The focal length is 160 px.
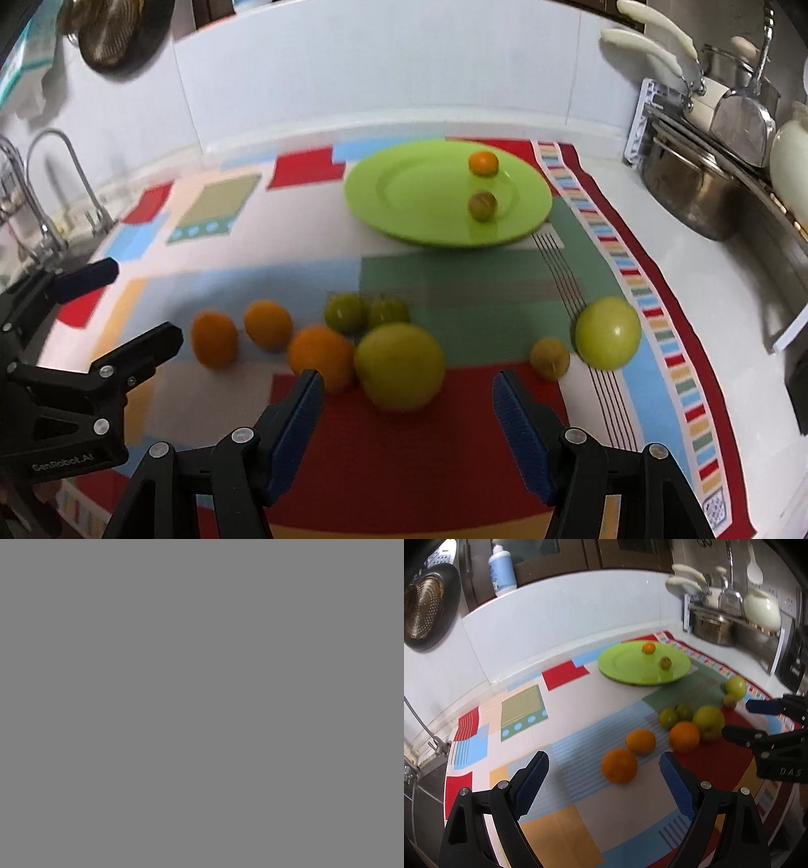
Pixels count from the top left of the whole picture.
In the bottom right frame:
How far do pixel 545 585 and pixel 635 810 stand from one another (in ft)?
1.51

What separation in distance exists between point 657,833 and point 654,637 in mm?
505

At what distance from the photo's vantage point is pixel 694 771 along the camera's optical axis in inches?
6.26

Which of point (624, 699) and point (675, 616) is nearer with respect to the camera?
point (624, 699)

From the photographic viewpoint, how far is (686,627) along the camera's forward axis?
0.50 metres

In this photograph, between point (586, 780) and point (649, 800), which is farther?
point (586, 780)

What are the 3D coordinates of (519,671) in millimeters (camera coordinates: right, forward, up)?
(-224, 353, 103)

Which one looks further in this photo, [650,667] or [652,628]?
[652,628]

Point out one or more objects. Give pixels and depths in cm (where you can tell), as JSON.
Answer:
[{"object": "white kettle", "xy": [762, 609]}, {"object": "large yellow-green apple", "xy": [708, 720], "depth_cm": 16.2}, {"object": "green plate", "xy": [626, 663], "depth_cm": 35.9}, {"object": "small orange fruit", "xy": [648, 648], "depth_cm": 36.6}, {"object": "colourful patterned mat", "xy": [560, 817], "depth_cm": 14.4}, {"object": "small brownish fruit", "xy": [665, 662], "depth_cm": 30.7}]

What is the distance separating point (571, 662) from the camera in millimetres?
389

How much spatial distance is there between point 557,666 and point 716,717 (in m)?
0.37

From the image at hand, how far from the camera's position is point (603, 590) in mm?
331

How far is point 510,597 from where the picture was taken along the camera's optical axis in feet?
0.79

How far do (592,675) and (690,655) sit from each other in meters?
0.28

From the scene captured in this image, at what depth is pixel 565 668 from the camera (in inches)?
14.80

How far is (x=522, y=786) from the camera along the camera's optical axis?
0.224 feet

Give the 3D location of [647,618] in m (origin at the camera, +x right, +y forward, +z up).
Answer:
(0.149, 0.448, 0.313)

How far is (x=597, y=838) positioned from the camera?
12.3 centimetres
